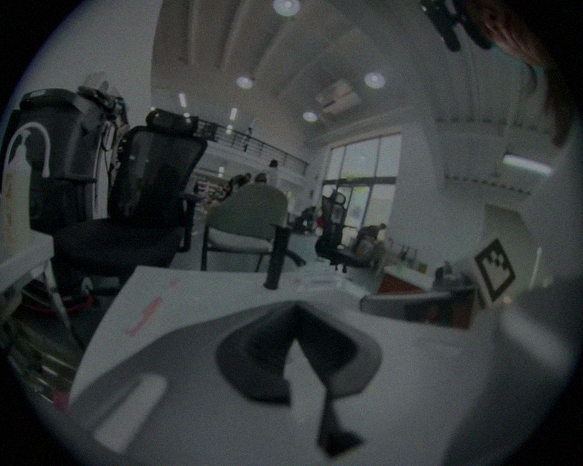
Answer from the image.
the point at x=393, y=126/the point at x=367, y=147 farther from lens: point at x=367, y=147
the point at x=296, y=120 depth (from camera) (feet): 17.1
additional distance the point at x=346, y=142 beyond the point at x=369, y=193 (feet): 2.6
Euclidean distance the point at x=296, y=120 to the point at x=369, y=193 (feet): 15.2
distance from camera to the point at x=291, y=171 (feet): 19.4
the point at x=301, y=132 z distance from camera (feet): 18.4
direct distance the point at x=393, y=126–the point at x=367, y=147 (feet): 4.1
